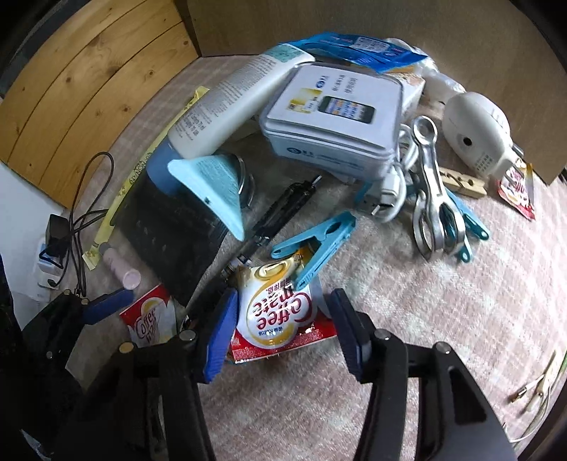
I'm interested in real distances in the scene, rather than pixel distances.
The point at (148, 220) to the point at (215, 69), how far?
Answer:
Estimated: 252 mm.
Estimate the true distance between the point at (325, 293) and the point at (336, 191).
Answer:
Best guess: 67 mm.
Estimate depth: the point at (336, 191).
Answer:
The depth is 143 mm.
